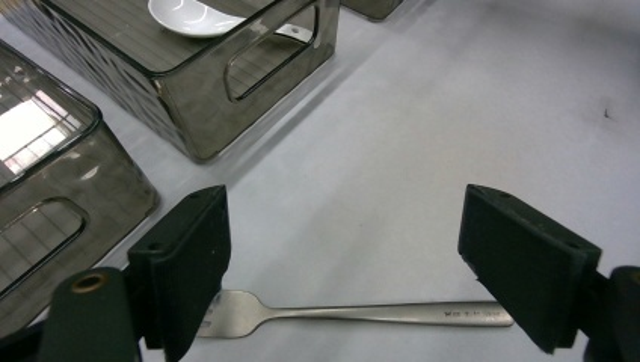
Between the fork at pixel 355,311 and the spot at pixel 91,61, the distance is 0.22 m.
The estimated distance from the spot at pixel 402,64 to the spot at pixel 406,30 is 0.05 m.
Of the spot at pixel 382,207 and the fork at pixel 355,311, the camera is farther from the spot at pixel 382,207.
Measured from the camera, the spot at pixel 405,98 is 0.25 m away.
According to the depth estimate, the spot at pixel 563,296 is 0.07 m from the camera.
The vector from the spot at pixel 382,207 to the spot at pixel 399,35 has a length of 0.17 m.
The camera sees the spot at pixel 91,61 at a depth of 0.20 m.
